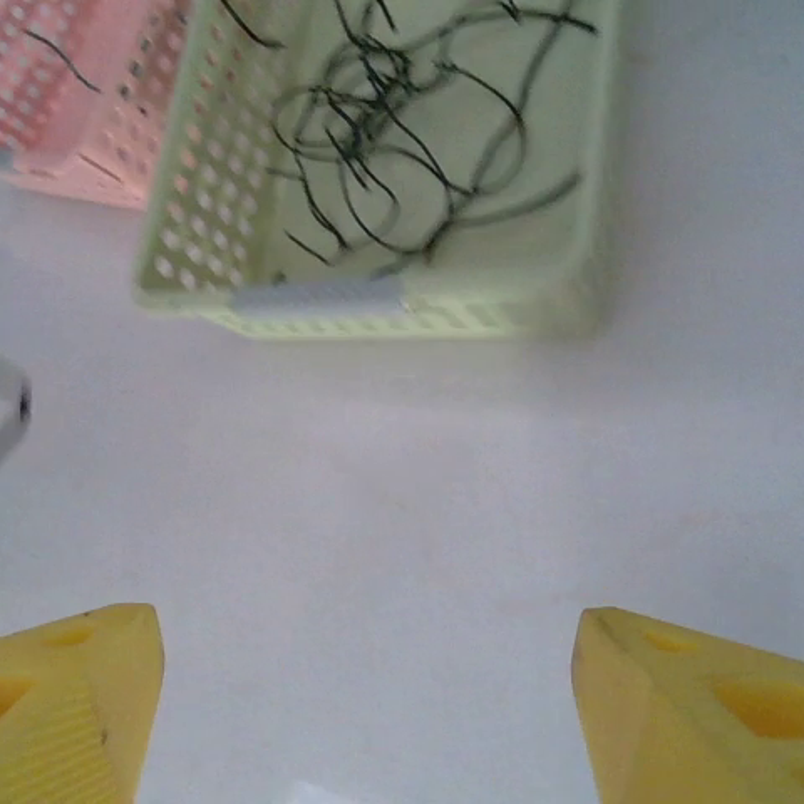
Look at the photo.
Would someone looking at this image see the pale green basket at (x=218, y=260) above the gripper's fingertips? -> Yes
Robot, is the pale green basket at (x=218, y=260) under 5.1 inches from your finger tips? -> No
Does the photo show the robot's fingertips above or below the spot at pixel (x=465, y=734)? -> Above
